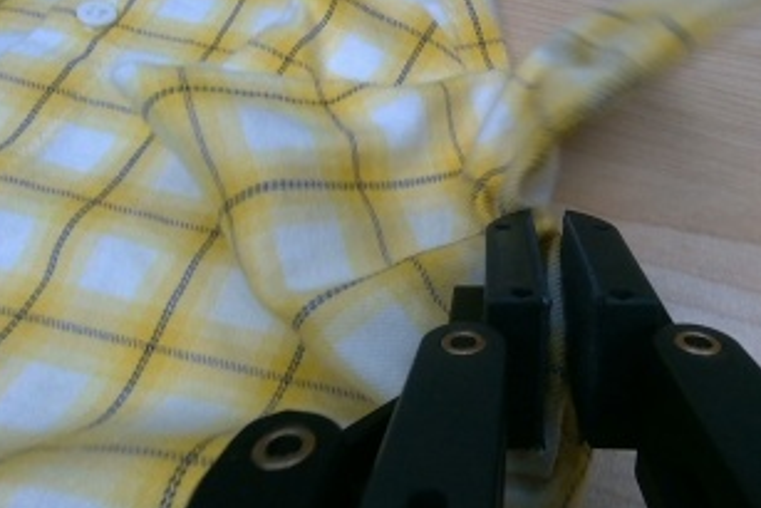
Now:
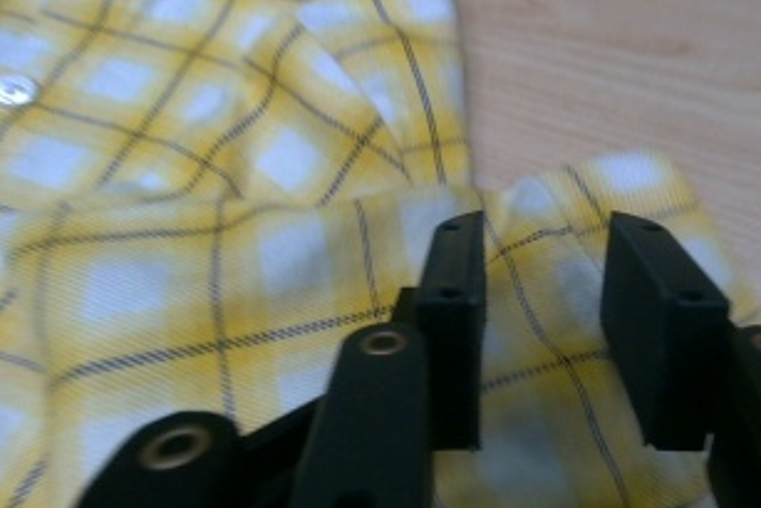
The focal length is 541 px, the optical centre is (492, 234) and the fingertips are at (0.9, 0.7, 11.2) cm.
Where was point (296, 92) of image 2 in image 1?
[359, 2]
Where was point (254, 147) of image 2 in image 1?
[324, 50]
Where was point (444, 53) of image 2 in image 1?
out of view
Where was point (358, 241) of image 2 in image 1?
[444, 115]
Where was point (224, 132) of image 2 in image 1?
[300, 34]
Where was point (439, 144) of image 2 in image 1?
[485, 43]
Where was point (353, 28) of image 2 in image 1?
out of view
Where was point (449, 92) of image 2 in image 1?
[487, 3]
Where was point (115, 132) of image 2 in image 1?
[191, 46]
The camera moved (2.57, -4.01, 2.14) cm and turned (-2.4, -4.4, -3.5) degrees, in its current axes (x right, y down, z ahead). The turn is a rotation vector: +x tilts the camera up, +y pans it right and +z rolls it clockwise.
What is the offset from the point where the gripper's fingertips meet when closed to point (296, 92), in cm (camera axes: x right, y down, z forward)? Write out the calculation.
Same point in image 1: (359, 2)
Lens distortion: small
Corrected for the turn = (359, 2) rotated by (2.4, 4.4, 3.5) degrees = (415, -28)
Disparity in y = -28 − 92 = -120 px
Pixels from centre = -28 − 234 = -262 px
Depth = (focal length × move down − pixels from centre × move ahead) / disparity = (541 × (-4.01) − (-262) × 2.14) / (-120) = (-2169.41 − (-560.68)) / (-120) = -1608.73 / (-120) = 13.4 cm
Right of the camera = (x − centre x) × depth / focal length = (296 − 492) × 13.4 / 541 = -4.9 cm
Down from the camera = (y − centre y) × depth / focal length = (92 − 234) × 13.4 / 541 = -3.5 cm
Offset = (right, down, depth) − fingertips = (-4.9, -3.5, 13.4) − (0.9, 0.7, 11.2) = (-5.8, -4.2, 2.2) cm
Is that point where the fingertips would close? no
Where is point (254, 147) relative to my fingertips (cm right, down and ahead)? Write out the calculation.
Same point in image 1: (324, 50)
Lens distortion: small
Corrected for the turn = (324, 50) rotated by (2.4, 4.4, 3.5) degrees = (378, 20)
Disparity in y = 20 − 147 = -127 px
Pixels from centre = 20 − 234 = -214 px
Depth = (focal length × move down − pixels from centre × move ahead) / disparity = (541 × (-4.01) − (-214) × 2.14) / (-127) = (-2169.41 − (-457.96)) / (-127) = -1711.45 / (-127) = 13.5 cm
Right of the camera = (x − centre x) × depth / focal length = (254 − 492) × 13.5 / 541 = -5.9 cm
Down from the camera = (y − centre y) × depth / focal length = (147 − 234) × 13.5 / 541 = -2.2 cm
Offset = (right, down, depth) − fingertips = (-5.9, -2.2, 13.5) − (0.9, 0.7, 11.2) = (-6.8, -2.9, 2.3) cm
Is that point where the fingertips would close? no
